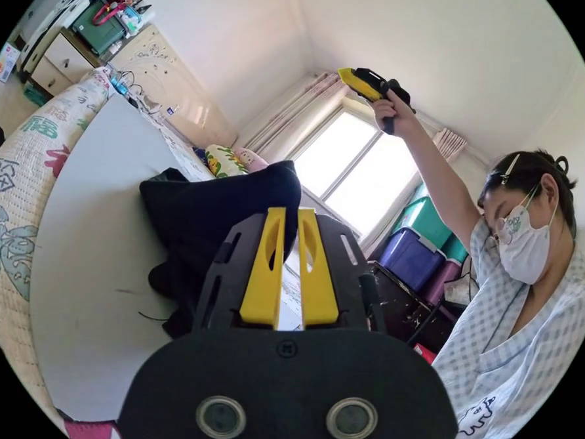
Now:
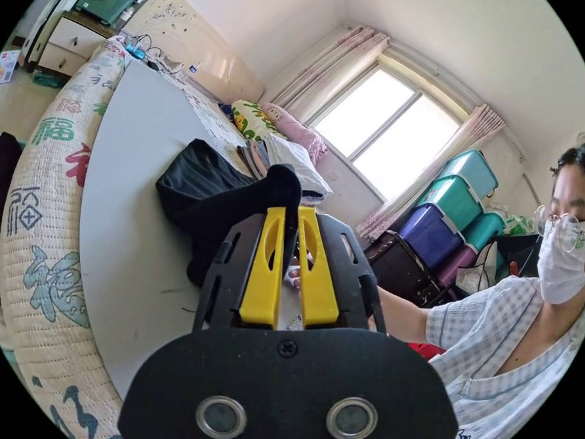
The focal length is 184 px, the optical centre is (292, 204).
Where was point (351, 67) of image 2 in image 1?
[318, 111]
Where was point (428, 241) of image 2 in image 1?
[409, 266]
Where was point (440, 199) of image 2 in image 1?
[414, 222]
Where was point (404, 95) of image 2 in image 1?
[369, 133]
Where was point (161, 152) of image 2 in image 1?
[135, 172]
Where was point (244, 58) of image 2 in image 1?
[218, 105]
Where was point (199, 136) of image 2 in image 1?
[174, 166]
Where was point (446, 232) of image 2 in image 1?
[425, 253]
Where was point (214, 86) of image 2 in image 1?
[190, 131]
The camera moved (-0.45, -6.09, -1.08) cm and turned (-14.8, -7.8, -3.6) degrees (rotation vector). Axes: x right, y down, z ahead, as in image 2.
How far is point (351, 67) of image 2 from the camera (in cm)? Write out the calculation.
In image 1: (318, 111)
Lens distortion: too large to triangulate
Estimated depth ≈ 191.3 cm
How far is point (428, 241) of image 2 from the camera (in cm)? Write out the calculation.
In image 1: (409, 266)
Lens distortion: too large to triangulate
Estimated depth ≈ 109.7 cm
